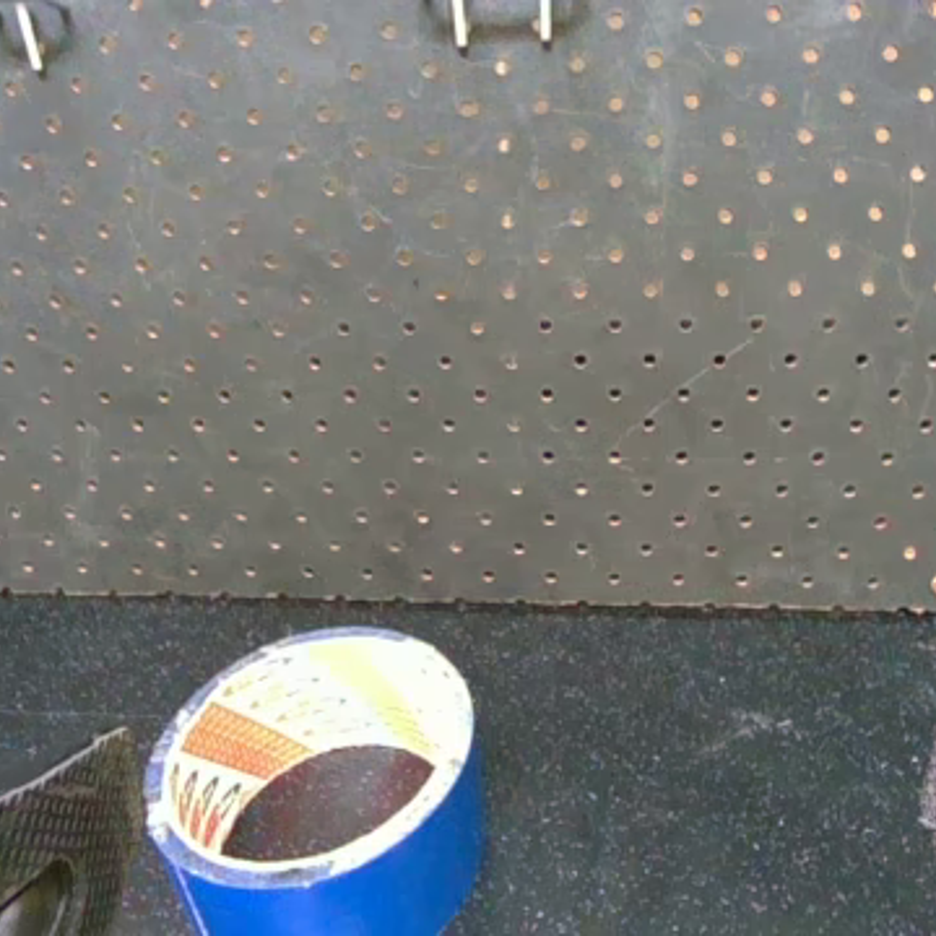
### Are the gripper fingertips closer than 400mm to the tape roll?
Yes.

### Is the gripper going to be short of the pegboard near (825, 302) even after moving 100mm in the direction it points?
Yes.

